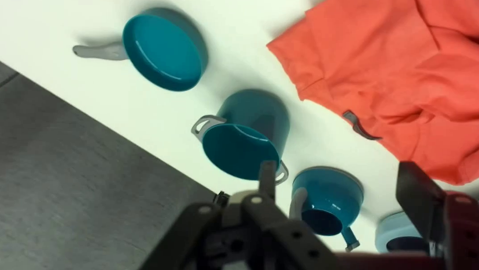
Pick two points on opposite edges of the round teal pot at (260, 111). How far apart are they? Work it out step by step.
Real span ≈ 13.1 cm
Edge pixels: (193, 134), (287, 137)
Span in the image = sqrt((287 - 193)^2 + (137 - 134)^2) = 94 px
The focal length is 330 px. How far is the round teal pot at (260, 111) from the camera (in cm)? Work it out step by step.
Depth = focal length * real span / span in the image = 330 * 13.1 / 94 = 46.0 cm
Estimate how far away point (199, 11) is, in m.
0.409
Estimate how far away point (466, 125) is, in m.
0.419
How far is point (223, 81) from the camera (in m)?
0.479
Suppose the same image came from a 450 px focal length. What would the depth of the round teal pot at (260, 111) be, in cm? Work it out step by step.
Depth = focal length * real span / span in the image = 450 * 13.1 / 94 = 62.7 cm
